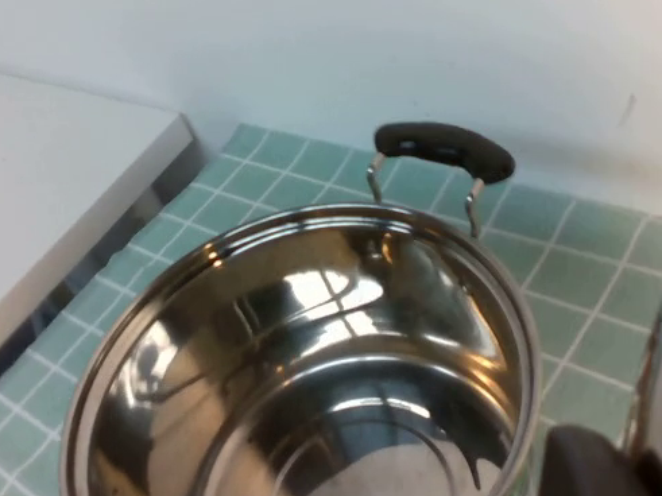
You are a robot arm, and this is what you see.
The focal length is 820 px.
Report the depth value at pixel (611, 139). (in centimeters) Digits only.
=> 54.6
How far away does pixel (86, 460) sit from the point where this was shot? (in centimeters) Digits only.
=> 40.1
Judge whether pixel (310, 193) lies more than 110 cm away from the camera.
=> Nope
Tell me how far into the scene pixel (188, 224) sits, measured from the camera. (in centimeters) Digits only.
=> 71.3
